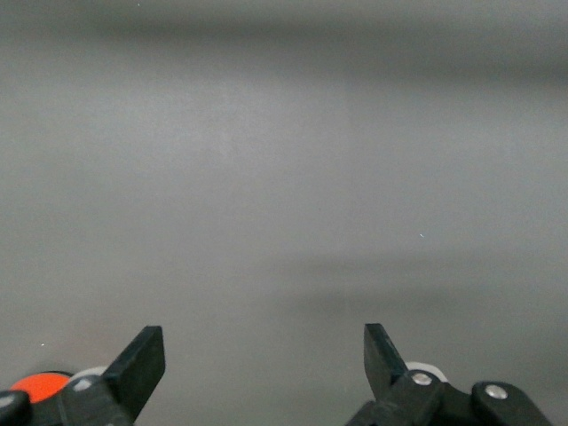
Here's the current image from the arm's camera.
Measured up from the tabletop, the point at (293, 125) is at 0.0 inches.
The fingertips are 17.8 inches off the tabletop.
